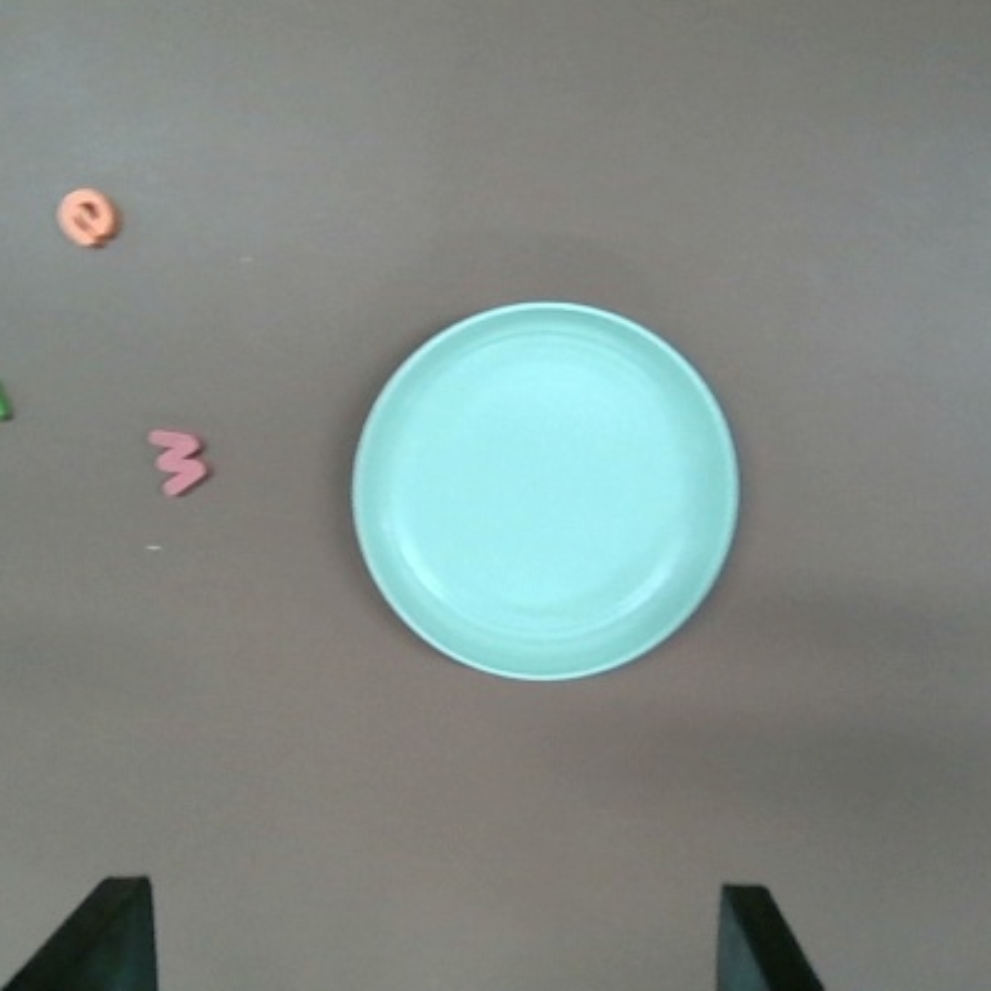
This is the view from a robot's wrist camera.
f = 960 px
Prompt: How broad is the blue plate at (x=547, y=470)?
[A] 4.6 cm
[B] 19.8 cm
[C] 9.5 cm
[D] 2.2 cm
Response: B

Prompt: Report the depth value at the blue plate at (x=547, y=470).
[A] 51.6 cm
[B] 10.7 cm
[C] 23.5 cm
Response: A

